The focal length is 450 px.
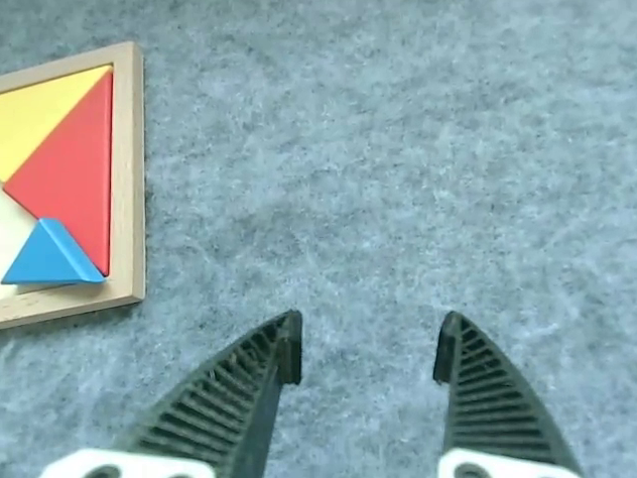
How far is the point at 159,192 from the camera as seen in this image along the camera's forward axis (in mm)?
187

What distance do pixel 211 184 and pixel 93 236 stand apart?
48 mm

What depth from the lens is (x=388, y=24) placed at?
7.55 inches

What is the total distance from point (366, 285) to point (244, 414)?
76mm

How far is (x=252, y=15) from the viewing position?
0.689ft

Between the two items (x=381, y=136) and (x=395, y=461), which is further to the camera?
(x=381, y=136)

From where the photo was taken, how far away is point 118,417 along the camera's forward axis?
0.16 metres

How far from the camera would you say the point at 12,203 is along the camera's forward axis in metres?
0.20

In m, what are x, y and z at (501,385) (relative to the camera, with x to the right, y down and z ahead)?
(0.036, 0.029, 0.089)

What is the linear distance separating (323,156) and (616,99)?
10.8cm

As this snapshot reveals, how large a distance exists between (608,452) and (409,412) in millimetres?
56

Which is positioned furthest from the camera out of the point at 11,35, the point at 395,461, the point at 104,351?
the point at 11,35

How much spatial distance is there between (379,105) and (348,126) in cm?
1.5

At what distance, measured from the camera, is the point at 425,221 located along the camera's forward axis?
15.9 centimetres

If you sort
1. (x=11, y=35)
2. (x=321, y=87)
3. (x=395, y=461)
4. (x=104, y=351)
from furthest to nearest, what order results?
(x=11, y=35), (x=321, y=87), (x=104, y=351), (x=395, y=461)

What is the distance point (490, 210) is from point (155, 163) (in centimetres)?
13.4

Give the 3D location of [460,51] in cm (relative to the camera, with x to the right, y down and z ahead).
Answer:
(5.6, -7.4, 18.0)

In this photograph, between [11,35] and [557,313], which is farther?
[11,35]

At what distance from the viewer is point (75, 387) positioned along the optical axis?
16.5cm

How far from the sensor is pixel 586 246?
0.477ft

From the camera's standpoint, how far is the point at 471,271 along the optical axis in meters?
0.15

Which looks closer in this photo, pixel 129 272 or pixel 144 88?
pixel 129 272

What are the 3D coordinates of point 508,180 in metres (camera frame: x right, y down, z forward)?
(0.067, -0.021, 0.158)
